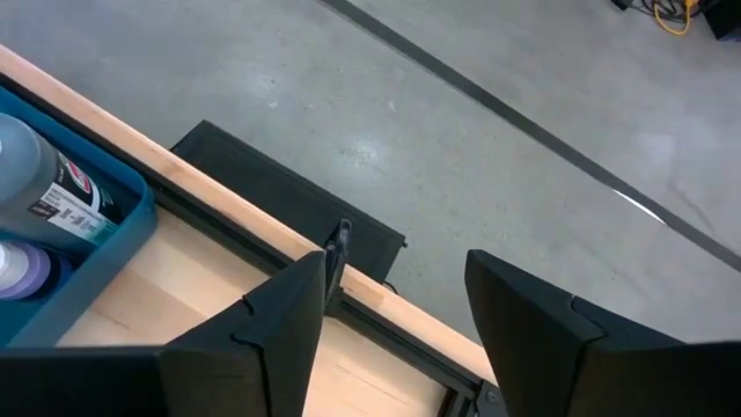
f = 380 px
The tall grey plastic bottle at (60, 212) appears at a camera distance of 20.3 cm.
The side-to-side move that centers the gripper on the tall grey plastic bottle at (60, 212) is 17.8 cm left.
